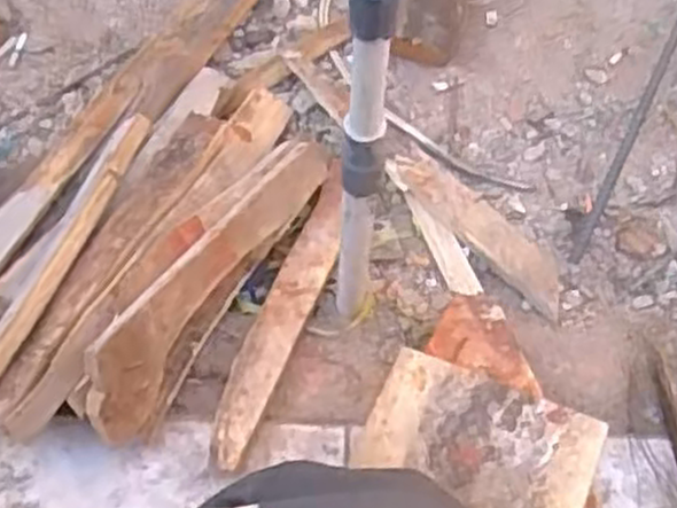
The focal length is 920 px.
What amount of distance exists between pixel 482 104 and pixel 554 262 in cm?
21.8

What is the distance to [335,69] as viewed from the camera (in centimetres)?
105.7

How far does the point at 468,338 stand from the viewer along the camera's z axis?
82.6 centimetres

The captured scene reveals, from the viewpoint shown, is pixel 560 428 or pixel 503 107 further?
pixel 503 107

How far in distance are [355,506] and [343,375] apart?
25.1cm

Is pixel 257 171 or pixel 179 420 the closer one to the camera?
pixel 179 420

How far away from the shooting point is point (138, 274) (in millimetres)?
810

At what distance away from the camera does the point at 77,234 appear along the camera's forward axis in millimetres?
852

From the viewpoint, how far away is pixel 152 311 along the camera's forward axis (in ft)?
2.524

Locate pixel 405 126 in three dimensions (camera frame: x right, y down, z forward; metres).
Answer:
(0.075, -0.143, 1.024)

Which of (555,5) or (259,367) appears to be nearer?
(259,367)

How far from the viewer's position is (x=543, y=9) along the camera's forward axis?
1.121m

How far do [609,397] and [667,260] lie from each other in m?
0.183

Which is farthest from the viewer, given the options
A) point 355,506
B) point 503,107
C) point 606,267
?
point 503,107

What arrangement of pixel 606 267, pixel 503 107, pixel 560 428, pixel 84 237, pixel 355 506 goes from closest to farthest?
pixel 355 506 → pixel 560 428 → pixel 84 237 → pixel 606 267 → pixel 503 107

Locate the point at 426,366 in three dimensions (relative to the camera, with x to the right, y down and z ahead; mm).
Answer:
(76, 96, 795)

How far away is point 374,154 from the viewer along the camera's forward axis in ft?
2.065

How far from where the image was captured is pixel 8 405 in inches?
29.39

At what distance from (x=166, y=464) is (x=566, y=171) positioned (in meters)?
0.528

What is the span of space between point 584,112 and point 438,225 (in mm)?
238

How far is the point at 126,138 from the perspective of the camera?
0.933 m

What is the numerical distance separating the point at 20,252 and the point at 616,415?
573 millimetres

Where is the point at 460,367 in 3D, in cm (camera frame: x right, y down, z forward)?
(10.5, 9.7, 79.3)
